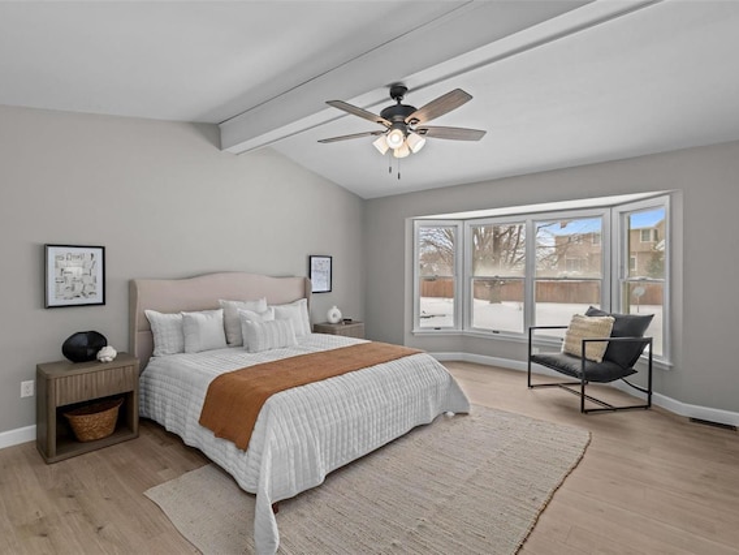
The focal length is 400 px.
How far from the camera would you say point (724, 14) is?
7.49ft

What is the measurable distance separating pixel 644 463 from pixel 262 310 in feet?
11.3

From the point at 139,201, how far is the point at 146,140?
1.92 feet

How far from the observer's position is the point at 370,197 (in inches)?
239

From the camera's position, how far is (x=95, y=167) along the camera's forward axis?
3.38m

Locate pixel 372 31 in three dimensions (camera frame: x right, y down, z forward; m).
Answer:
(0.02, -1.55, 2.52)

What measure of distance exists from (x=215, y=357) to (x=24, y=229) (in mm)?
1762

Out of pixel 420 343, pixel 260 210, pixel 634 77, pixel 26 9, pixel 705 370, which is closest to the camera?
pixel 26 9

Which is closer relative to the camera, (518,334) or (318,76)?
(318,76)

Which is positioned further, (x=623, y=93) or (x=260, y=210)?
(x=260, y=210)

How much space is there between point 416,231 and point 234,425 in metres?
4.11

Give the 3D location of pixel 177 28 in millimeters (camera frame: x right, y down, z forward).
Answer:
(-1138, -1474, 2329)

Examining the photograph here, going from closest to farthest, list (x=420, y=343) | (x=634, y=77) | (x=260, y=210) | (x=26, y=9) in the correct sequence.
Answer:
(x=26, y=9)
(x=634, y=77)
(x=260, y=210)
(x=420, y=343)

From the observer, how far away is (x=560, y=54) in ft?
8.76

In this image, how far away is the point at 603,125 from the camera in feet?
11.7

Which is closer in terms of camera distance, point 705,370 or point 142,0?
point 142,0

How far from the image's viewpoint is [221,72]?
292 centimetres

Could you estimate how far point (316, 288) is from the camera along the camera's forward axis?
5.38 meters

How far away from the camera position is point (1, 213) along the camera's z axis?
293 cm

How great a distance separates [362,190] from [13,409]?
452 cm

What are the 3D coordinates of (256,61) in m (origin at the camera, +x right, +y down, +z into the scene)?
(-0.80, -1.52, 2.79)

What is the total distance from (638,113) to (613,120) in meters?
0.18

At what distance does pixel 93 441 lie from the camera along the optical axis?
2.98 meters
